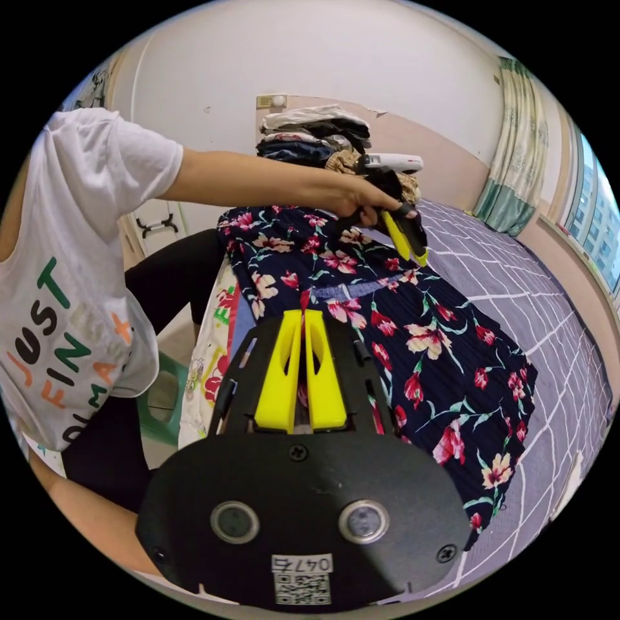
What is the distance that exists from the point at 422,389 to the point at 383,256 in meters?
0.37

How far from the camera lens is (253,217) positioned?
0.54 metres

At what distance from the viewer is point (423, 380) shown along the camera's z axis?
0.26 m

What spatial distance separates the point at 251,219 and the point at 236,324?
40.5 centimetres

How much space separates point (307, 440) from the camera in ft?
0.16

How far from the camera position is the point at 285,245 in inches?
17.80

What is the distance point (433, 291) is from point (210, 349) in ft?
1.70

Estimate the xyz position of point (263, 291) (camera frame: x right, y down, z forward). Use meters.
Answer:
(-0.092, -0.044, 0.326)

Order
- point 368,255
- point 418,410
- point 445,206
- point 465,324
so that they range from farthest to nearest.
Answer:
point 445,206 > point 368,255 > point 465,324 > point 418,410

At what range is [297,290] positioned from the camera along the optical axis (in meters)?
0.34

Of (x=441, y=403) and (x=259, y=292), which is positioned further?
(x=259, y=292)

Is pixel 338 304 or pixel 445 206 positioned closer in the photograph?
pixel 338 304

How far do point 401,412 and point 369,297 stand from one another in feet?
0.75

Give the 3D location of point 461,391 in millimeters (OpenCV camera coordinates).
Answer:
(260, 133, 235)

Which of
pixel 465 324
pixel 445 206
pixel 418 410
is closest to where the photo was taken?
pixel 418 410

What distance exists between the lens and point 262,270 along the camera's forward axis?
0.36m

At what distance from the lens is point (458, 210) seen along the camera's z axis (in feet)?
4.34

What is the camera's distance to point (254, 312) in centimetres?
32.2

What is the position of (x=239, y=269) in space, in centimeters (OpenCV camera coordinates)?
(-17.5, -10.9, 40.6)

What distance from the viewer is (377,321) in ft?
1.07

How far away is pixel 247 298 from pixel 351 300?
0.21m

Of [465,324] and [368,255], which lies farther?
[368,255]

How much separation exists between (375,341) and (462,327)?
231mm
